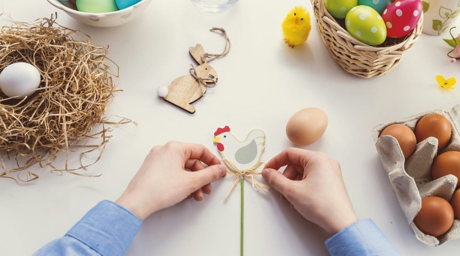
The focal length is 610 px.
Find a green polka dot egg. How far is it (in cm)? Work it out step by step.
Location: (365, 25)
Edge pixels: (350, 11), (384, 40)
Apparent size = sqrt((384 - 350)^2 + (40 - 11)^2) = 45 px
Real size: about 5.9 cm
Distance = focal length * real size / apparent size = 610 * 5.9 / 45 = 80.0 cm
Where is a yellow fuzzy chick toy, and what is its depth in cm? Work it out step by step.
Location: (296, 26)
Edge pixels: (291, 47), (301, 6)
Apparent size = sqrt((301 - 291)^2 + (47 - 6)^2) = 42 px
Real size: about 5.9 cm
Distance = focal length * real size / apparent size = 610 * 5.9 / 42 = 85.7 cm
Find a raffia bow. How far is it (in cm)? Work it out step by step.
Location: (243, 174)
Edge pixels: (226, 171), (269, 186)
Apparent size = sqrt((269 - 226)^2 + (186 - 171)^2) = 46 px
Real size: about 5.8 cm
Distance = focal length * real size / apparent size = 610 * 5.8 / 46 = 76.9 cm
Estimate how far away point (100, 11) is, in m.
0.844
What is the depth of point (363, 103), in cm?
84.4
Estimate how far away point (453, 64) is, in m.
0.883
